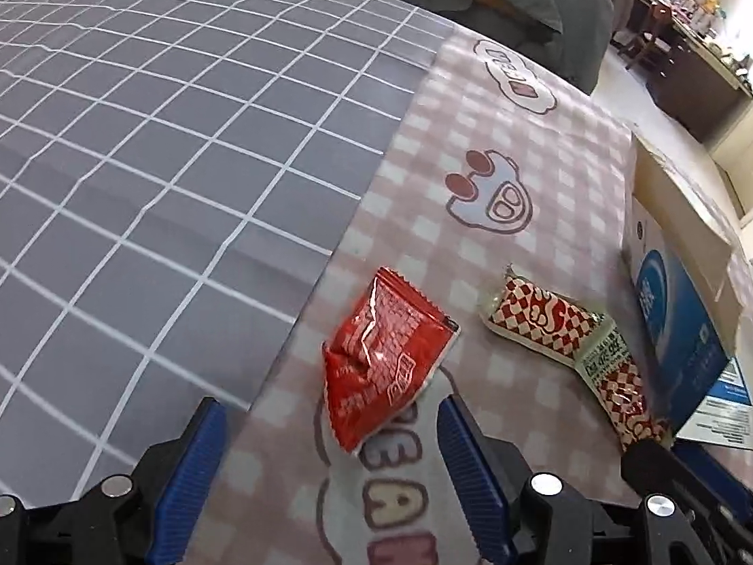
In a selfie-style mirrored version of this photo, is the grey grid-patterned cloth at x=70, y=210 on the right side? yes
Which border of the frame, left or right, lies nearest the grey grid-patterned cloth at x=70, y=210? left
